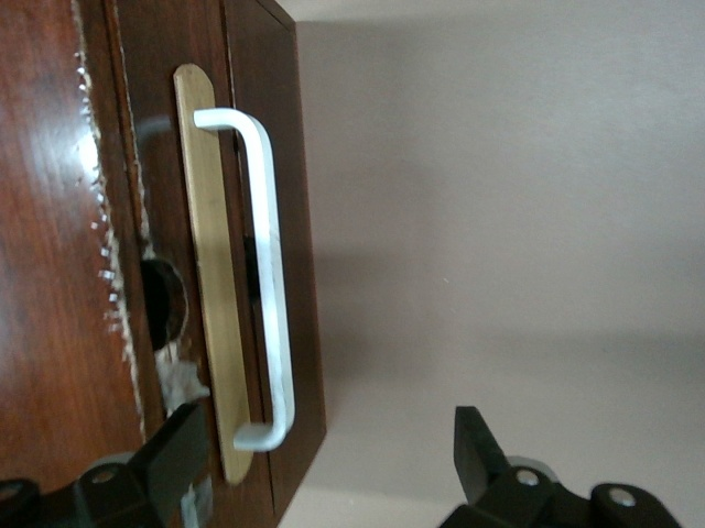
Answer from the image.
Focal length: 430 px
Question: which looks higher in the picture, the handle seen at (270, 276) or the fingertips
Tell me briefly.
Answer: The handle seen at (270, 276) is higher in the picture.

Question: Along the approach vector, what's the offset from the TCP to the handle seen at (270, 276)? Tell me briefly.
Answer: Approximately 36 mm.

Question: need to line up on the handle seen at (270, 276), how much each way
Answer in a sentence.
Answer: Jog 29 mm to the left and 56 mm up.

